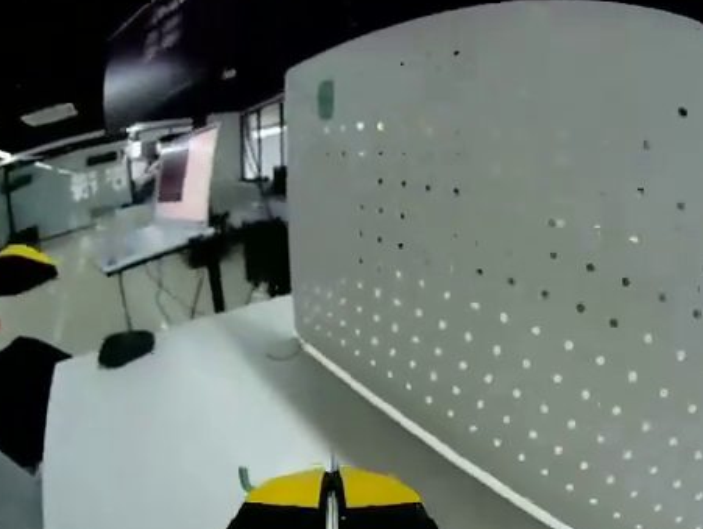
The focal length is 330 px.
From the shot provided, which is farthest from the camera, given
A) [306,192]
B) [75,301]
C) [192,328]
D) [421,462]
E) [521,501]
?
[75,301]

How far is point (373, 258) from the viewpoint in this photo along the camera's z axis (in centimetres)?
30.6

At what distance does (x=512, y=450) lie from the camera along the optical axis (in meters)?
0.209

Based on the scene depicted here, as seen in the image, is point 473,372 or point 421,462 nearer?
point 473,372

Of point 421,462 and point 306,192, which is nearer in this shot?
point 421,462

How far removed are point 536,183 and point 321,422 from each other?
290mm

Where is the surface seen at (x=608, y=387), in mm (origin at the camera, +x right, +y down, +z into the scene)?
(163, 68, 149)

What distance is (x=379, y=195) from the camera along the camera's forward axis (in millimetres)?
285

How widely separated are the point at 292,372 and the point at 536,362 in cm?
29.4

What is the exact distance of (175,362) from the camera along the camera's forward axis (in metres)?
0.396

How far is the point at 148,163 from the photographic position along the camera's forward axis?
3.907m

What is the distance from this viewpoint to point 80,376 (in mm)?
335

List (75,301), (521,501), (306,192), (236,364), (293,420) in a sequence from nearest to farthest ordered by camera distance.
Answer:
(521,501) < (293,420) < (306,192) < (236,364) < (75,301)

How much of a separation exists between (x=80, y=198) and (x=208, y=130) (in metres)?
4.952

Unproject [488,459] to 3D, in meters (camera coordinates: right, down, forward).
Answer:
(0.121, 0.160, 0.227)

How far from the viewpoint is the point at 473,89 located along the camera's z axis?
194 mm

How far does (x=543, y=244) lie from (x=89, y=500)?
1.370ft

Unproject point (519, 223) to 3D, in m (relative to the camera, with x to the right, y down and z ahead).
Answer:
(0.107, -0.029, 0.191)

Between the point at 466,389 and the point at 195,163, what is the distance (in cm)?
73.1

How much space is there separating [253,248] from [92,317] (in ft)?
5.501

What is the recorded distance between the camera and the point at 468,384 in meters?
0.241

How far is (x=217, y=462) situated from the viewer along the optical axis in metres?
0.245

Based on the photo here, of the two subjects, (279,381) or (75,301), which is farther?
(75,301)
